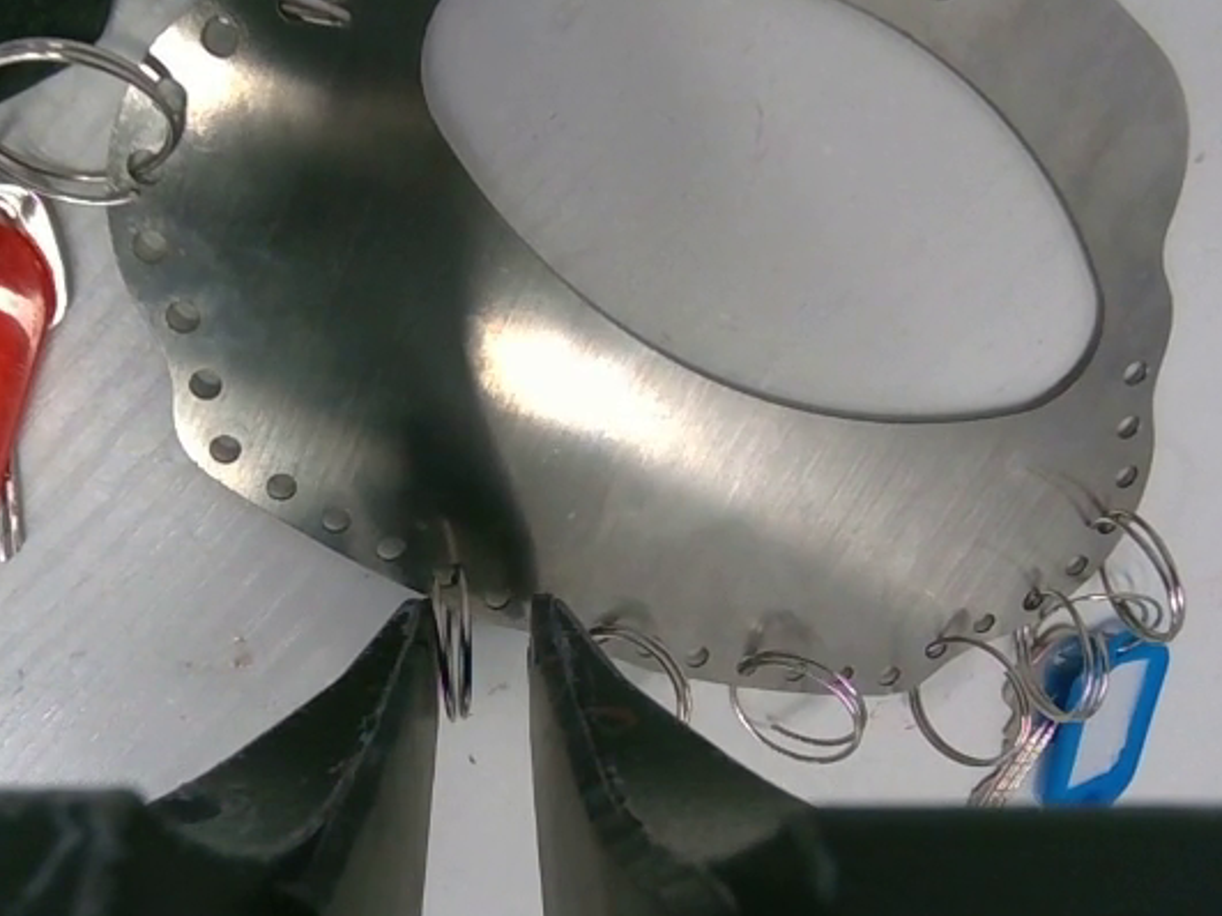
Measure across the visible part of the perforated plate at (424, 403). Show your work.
True span: about 15.8 cm
Opposite edges: (150, 315), (1167, 315)
Apparent span = 1167 - 150 = 1017 px
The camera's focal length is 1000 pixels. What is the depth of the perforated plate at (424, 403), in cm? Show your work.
Distance = focal length * true span / apparent span = 1000 * 15.8 / 1017 = 15.5 cm
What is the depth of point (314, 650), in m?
0.160
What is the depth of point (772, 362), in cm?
15.2
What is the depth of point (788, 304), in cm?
14.8
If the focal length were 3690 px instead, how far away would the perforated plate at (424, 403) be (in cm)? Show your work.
Distance = focal length * true span / apparent span = 3690 * 15.8 / 1017 = 57.3 cm
